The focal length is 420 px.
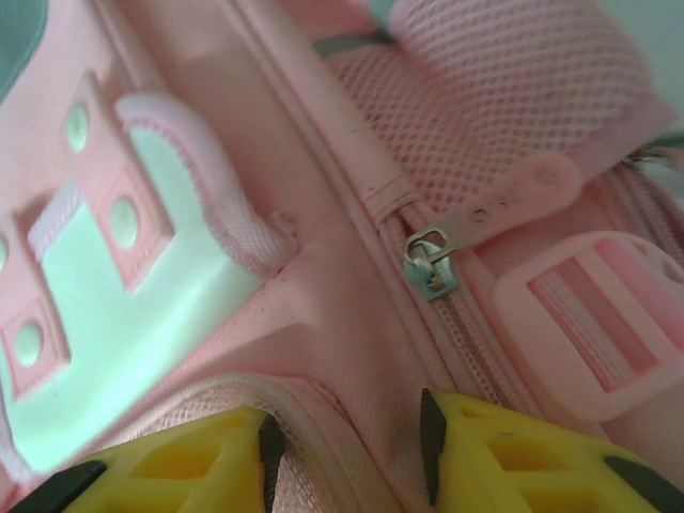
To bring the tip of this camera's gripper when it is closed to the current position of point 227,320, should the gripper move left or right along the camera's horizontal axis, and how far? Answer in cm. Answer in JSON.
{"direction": "left", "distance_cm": 3.3}

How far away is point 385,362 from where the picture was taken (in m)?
0.10

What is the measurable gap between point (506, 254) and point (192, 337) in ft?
0.28

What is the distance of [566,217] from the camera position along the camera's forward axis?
10.3 cm

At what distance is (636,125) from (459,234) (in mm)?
53

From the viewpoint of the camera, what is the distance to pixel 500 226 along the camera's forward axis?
0.318 feet

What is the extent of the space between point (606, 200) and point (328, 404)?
8.4 cm

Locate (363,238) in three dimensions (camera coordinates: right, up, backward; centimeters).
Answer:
(0.6, 0.6, -10.5)

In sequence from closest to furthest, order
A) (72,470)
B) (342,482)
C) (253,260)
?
1. (72,470)
2. (342,482)
3. (253,260)

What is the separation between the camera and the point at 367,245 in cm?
10.4

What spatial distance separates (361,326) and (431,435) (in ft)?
0.10

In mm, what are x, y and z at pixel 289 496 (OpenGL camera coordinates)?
(-11, -49, -88)

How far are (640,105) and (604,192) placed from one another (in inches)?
0.89

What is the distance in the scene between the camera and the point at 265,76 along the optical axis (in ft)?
0.40

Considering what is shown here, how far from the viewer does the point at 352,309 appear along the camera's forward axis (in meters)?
0.10

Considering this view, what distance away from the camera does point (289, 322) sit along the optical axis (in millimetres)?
105

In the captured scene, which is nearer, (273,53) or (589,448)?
(589,448)

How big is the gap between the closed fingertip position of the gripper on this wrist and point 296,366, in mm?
19

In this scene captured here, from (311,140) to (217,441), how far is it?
0.256 ft

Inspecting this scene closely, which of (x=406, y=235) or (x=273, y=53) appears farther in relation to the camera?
(x=273, y=53)

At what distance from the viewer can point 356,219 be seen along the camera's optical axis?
0.349 ft

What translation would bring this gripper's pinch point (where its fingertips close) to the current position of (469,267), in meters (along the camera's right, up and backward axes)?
(0.028, 0.033, -0.005)

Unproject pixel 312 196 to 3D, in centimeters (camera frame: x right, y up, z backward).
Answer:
(-0.8, 1.7, -11.2)

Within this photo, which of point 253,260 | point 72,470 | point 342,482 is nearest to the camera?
point 72,470

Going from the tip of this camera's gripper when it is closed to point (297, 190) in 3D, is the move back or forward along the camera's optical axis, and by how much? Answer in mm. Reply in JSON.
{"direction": "forward", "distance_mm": 21}

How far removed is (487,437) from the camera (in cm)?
6.9

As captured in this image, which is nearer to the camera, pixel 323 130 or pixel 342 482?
pixel 342 482
